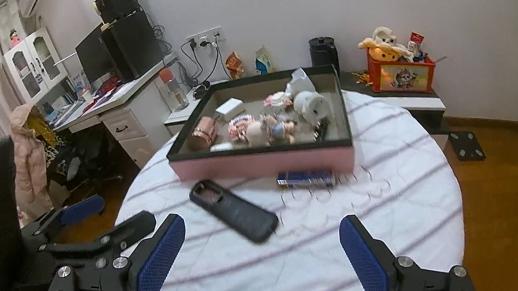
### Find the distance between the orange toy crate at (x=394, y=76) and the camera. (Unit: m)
0.830 m or so.

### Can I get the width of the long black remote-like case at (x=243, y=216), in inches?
About 1.6 in, judging by the image.

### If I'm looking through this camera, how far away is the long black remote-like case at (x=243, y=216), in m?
Looks like 0.275 m.

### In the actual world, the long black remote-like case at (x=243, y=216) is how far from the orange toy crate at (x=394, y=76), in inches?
Close to 37.9 in.

